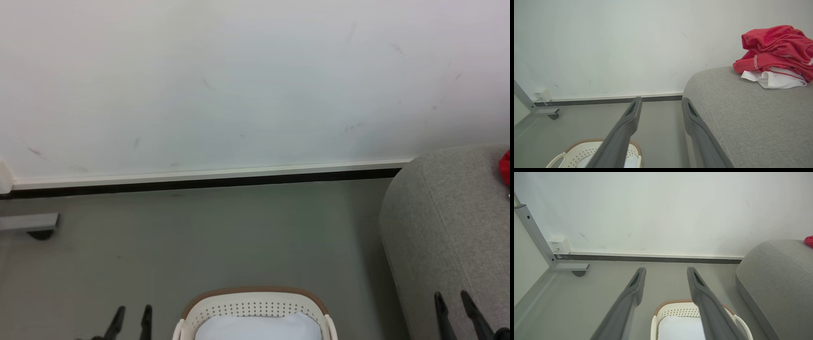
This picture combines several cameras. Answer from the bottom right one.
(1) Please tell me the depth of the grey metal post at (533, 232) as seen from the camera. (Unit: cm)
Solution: The camera is 49.0 cm from the grey metal post at (533, 232).
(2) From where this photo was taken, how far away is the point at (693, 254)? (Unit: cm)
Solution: Close to 83.0 cm.
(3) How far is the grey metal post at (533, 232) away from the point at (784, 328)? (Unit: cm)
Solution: About 107.2 cm, straight-line.
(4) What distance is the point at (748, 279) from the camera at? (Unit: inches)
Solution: Estimated at 21.6 in.
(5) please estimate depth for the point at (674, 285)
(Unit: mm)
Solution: It's about 685 mm away.
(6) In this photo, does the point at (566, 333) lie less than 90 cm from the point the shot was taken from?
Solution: Yes.
